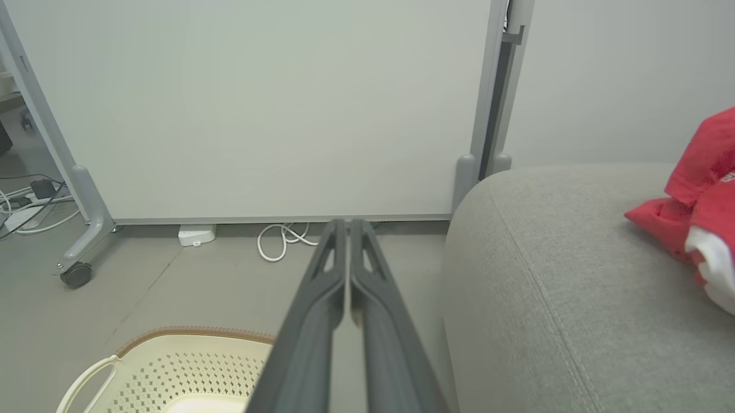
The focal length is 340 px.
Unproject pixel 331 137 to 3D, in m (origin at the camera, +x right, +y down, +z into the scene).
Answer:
(-0.082, -0.155, 0.751)

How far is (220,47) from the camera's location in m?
0.651

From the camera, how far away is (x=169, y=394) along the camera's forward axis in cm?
51.5

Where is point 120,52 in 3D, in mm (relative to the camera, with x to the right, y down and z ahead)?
(-511, -321, 653)

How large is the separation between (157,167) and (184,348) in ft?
1.637

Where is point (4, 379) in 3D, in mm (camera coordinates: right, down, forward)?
(-696, 333, 560)

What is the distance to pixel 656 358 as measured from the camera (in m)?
0.214

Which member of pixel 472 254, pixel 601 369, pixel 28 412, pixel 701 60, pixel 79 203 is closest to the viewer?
pixel 601 369

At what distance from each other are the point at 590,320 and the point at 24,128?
9.321 feet

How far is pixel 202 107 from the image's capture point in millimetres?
716

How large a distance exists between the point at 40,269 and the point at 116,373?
662mm

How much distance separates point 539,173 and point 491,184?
0.062 meters

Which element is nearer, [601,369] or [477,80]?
[601,369]

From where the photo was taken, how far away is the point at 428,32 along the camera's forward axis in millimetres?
640

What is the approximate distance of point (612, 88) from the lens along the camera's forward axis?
2.258ft

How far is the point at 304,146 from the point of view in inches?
30.06

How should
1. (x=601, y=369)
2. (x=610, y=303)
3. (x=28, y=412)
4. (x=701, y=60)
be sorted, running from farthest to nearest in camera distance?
(x=701, y=60) > (x=28, y=412) > (x=610, y=303) > (x=601, y=369)

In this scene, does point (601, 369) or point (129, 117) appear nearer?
point (601, 369)

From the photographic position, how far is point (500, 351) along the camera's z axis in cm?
30.2

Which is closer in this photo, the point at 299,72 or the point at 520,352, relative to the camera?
the point at 520,352

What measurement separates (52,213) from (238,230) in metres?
0.709

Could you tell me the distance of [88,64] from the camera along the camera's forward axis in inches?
26.13

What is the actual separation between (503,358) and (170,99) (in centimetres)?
78.0
